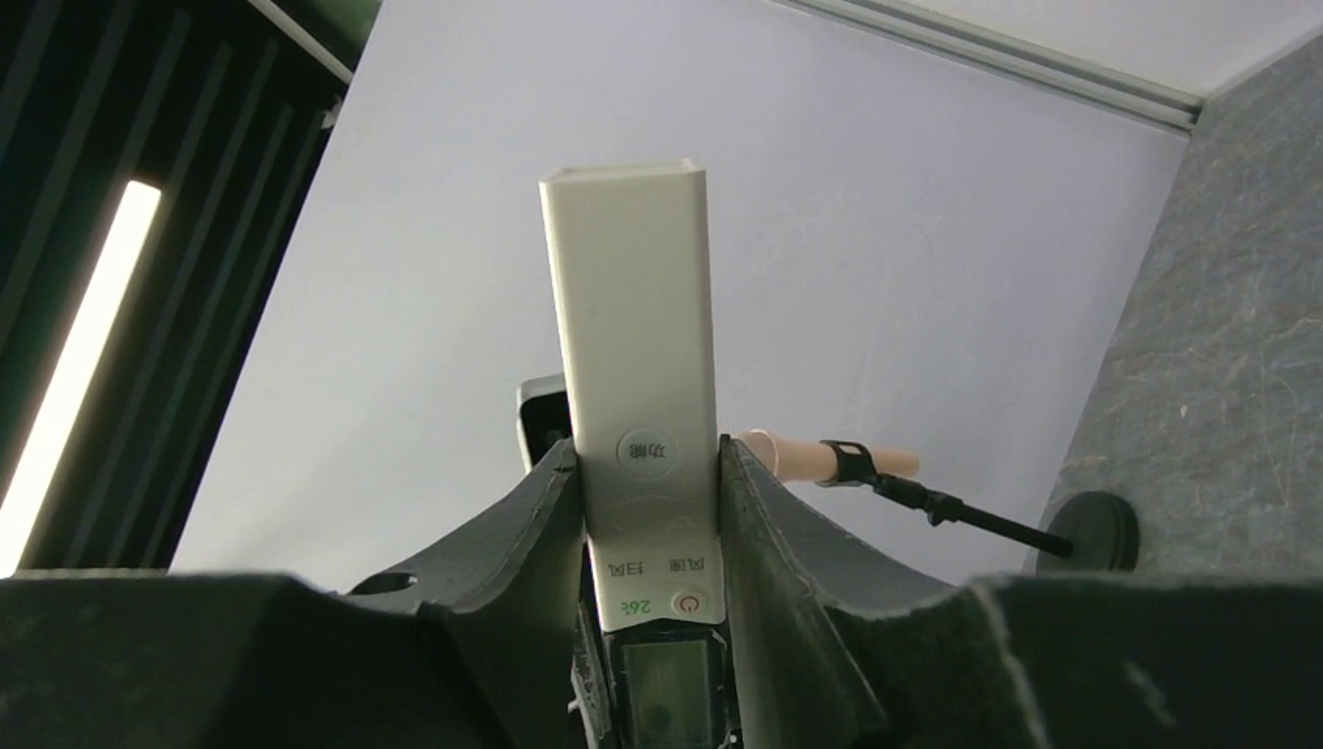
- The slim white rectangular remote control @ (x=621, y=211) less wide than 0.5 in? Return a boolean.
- False
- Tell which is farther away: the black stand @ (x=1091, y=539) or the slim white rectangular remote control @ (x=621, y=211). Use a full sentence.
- Of the black stand @ (x=1091, y=539) and the slim white rectangular remote control @ (x=621, y=211), the one with the larger depth is the black stand.
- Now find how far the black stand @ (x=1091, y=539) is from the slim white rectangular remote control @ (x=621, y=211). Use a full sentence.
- Measured point to point, the slim white rectangular remote control @ (x=621, y=211) and the black stand @ (x=1091, y=539) are 593 mm apart.
